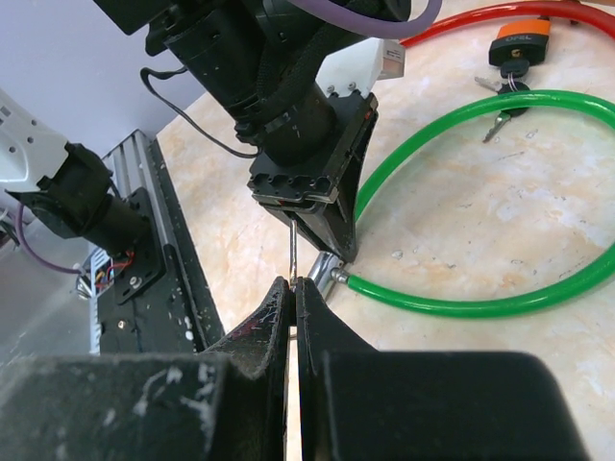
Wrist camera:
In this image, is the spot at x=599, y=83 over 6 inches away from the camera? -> Yep
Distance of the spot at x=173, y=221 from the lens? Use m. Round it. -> That's 0.50 metres.
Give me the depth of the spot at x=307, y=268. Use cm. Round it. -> 34 centimetres.
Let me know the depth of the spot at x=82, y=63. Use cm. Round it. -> Depth: 63 centimetres.
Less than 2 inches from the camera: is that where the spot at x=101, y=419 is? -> Yep
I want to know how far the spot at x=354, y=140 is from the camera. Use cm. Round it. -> The camera is 26 centimetres from the spot at x=354, y=140.
